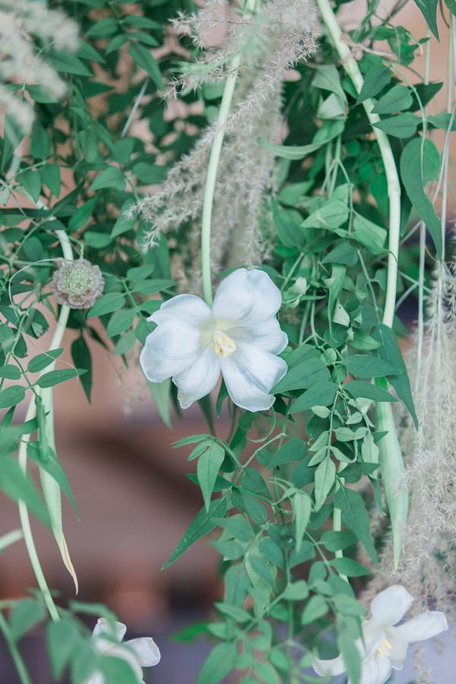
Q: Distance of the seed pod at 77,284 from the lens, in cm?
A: 58.3 cm.
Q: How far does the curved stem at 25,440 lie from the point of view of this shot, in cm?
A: 54.8 cm.
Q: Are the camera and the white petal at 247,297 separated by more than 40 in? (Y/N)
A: N.
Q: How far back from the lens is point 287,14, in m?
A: 0.566 m.
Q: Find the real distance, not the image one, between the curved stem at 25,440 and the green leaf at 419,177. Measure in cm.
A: 26.4 cm.
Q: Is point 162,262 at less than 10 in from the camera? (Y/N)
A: N.
